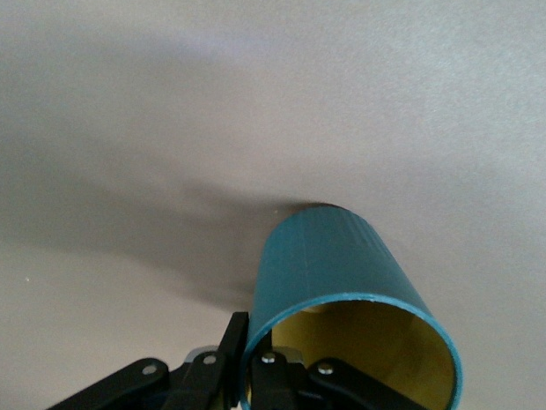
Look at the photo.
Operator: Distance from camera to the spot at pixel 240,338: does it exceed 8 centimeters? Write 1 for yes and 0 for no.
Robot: 1
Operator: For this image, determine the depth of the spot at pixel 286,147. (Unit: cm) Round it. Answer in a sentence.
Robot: I'd say 19 centimeters.
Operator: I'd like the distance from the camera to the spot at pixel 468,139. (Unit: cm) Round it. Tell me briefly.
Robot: Close to 18 centimeters.
